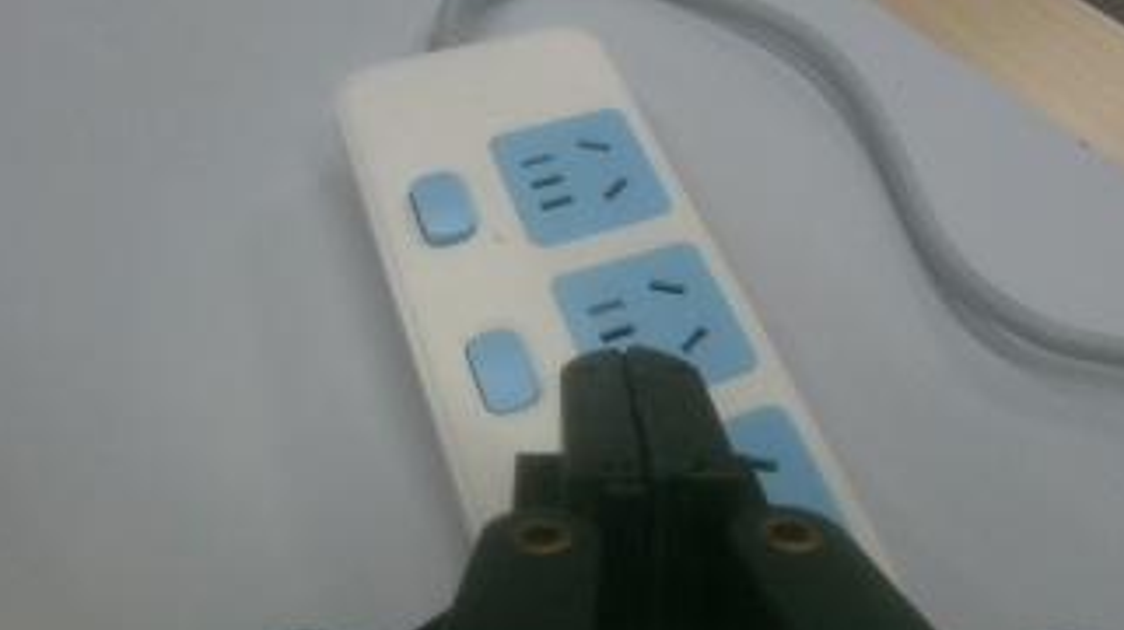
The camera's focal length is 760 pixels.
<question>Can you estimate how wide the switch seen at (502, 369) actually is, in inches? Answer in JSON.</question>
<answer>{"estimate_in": 0.5}</answer>
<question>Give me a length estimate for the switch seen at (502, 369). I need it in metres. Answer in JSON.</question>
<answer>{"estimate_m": 0.018}</answer>
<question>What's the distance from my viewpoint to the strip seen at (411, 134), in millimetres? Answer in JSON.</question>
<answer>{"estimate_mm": 182}</answer>
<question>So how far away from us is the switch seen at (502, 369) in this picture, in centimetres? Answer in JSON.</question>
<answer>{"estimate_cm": 15.4}</answer>
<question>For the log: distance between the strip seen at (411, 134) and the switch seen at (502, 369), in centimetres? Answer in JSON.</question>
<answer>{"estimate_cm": 6.7}</answer>
